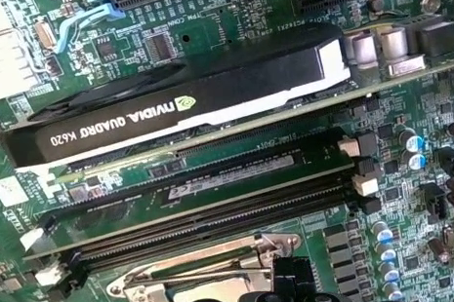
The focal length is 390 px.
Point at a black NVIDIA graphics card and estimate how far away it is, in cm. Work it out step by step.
Pixel: (247, 78)
Endpoints: (3, 145), (340, 52)
Apparent size = √((340 - 3)² + (145 - 52)²) = 350 px
Real size ≈ 8.8 cm
Depth = focal length · real size / apparent size = 390 · 8.8 / 350 = 9.8 cm
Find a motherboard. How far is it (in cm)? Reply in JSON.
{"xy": [87, 231], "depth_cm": 15.4}
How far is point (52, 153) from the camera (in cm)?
9.4
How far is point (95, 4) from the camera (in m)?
0.142
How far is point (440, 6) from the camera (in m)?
0.156
